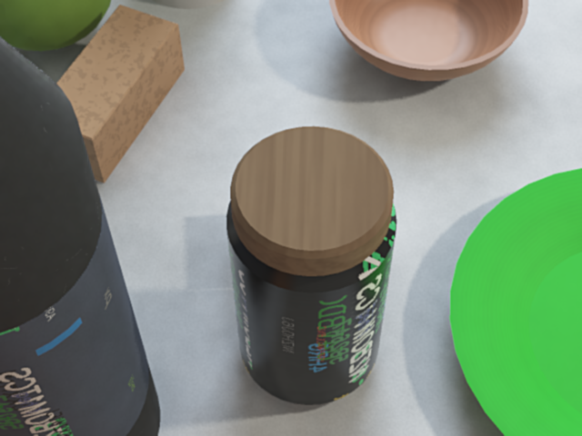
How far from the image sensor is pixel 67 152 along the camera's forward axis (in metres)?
0.258

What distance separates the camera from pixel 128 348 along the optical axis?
0.342 m

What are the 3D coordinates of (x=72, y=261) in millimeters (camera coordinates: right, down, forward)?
(-61, 12, 274)

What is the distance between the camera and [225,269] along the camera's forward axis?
459 millimetres

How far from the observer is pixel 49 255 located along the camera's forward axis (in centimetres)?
26.2

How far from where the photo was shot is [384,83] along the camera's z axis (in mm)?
524

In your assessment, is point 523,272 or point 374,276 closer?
point 374,276

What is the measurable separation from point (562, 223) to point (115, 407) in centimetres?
22.9

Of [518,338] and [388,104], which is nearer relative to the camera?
[518,338]

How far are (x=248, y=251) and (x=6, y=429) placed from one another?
100 mm

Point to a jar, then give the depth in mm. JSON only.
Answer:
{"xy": [310, 261], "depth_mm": 323}

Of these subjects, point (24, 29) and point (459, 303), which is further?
point (24, 29)

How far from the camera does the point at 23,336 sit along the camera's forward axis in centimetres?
27.8

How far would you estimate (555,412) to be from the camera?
40.8 centimetres

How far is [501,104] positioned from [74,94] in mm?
219

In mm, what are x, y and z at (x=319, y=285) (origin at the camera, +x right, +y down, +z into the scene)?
(10, 23, 335)

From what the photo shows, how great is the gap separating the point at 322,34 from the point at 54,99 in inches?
11.95

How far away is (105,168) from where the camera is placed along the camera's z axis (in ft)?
1.579
